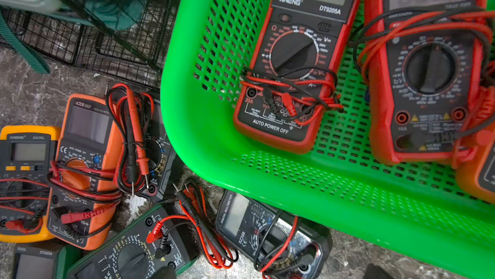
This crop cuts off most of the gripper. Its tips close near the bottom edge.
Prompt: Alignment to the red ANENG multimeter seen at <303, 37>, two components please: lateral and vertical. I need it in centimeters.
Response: Right 3.2 centimetres; up 10.4 centimetres.

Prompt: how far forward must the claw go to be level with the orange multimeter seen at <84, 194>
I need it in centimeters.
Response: Around 12.2 centimetres.

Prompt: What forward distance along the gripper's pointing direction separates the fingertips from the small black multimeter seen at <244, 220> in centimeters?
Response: Around 9.6 centimetres.

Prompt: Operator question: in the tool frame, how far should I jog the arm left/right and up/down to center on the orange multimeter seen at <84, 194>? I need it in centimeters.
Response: Left 20.8 centimetres; down 4.0 centimetres.

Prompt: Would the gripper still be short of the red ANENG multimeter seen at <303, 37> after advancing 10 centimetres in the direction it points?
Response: Yes.

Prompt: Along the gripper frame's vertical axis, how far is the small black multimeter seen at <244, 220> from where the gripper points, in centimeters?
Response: Down 5.1 centimetres.

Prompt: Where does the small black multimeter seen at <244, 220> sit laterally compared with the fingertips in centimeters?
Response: Left 2.6 centimetres.

